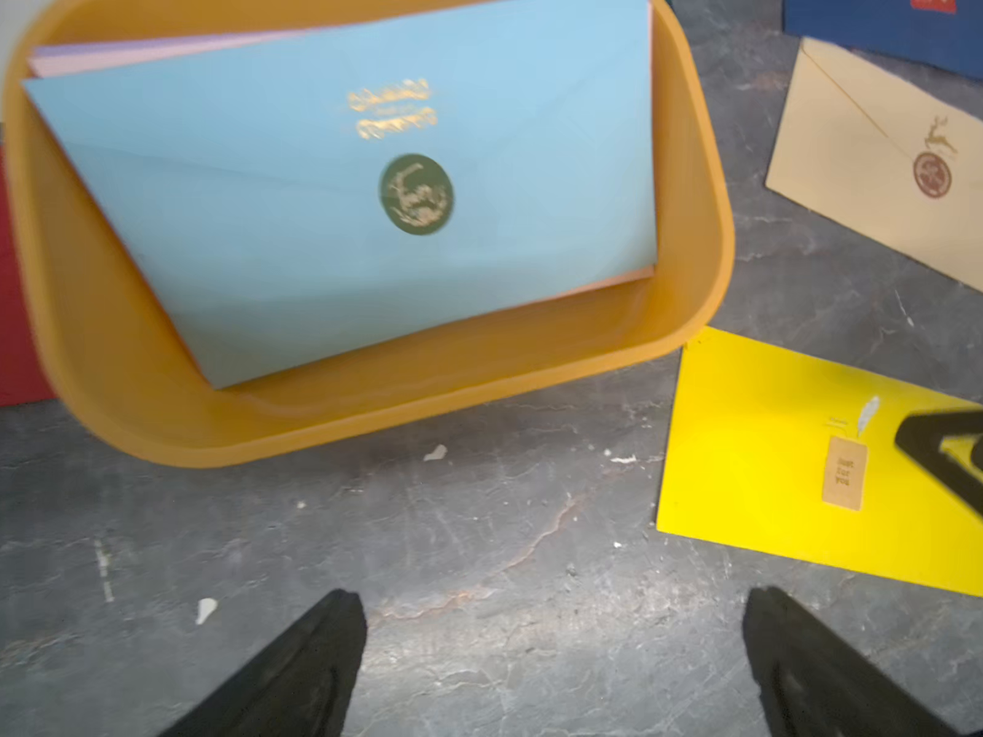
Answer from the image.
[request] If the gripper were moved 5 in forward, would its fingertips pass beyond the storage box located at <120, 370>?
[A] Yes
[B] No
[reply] A
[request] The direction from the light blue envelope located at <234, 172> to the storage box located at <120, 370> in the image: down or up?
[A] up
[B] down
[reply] B
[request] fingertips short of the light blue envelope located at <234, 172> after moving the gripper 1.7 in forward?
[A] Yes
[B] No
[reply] A
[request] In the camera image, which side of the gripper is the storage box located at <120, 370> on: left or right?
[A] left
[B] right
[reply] A
